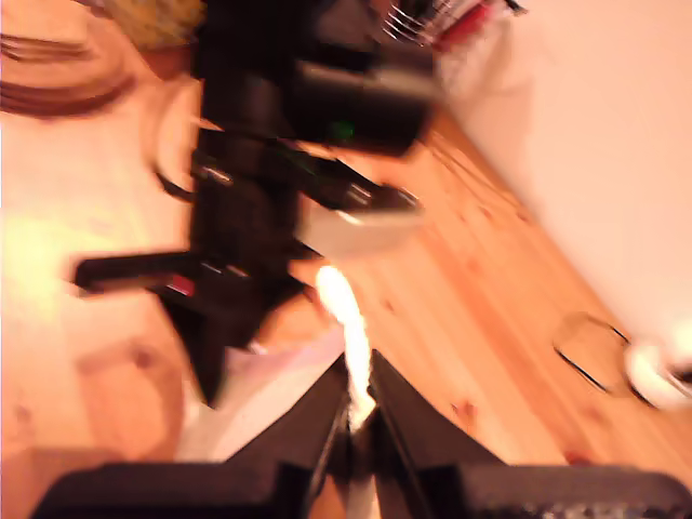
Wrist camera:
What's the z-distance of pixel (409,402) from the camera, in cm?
I'd estimate 9.9cm.
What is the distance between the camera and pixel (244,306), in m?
Roughly 0.255m.
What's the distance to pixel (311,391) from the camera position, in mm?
The depth is 104mm.
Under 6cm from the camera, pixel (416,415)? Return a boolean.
false
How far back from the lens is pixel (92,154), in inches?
Roughly 23.0in.
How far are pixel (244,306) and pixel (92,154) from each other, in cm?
44.2cm
